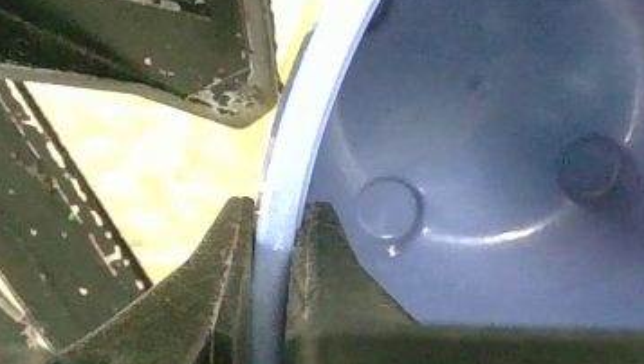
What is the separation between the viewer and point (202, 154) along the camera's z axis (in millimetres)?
414

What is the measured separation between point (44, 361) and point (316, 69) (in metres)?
0.09

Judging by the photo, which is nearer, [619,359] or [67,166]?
[619,359]

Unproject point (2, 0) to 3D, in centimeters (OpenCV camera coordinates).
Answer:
(-5.2, -3.0, 12.5)

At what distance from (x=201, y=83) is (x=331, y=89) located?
4.2 centimetres

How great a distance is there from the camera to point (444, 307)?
23.5 centimetres

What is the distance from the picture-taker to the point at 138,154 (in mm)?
411

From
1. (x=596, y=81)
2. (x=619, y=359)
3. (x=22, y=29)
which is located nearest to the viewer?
(x=619, y=359)

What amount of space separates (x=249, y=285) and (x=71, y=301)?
1.156 ft

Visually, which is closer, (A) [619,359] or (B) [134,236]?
(A) [619,359]

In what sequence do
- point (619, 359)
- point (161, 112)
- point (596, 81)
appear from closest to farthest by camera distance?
point (619, 359) → point (596, 81) → point (161, 112)

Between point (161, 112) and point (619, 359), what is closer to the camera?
point (619, 359)

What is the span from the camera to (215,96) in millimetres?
154

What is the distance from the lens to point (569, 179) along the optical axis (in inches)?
9.91

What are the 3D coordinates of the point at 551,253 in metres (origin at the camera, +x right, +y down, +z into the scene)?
(0.072, 0.022, 0.249)

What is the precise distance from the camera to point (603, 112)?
0.25m

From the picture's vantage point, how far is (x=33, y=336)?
0.42m

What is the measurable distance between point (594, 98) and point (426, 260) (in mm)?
74

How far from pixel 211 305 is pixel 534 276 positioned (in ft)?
0.57

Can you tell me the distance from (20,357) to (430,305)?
208 mm

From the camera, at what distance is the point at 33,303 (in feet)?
1.39

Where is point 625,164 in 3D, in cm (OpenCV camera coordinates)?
(9.6, -0.6, 24.9)

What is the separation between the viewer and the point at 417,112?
9.49 inches
